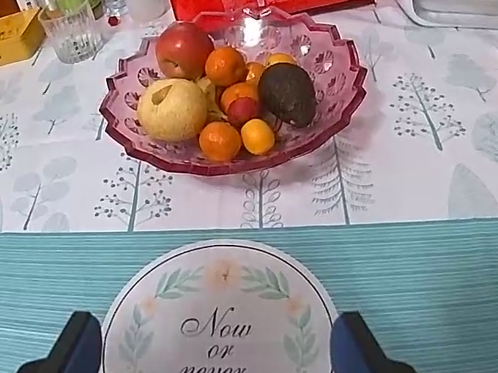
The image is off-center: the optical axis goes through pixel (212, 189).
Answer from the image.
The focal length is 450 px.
Prompt: so where's the dark avocado relative to the camera? x, y, z please, in cm, axes x right, y down, z forward.
Response: 7.0, -11.6, 43.7

Prompt: With axes x right, y down, z forward, give the vector in cm that goes from the camera to the red apple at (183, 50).
Response: -3.5, -16.8, 47.3

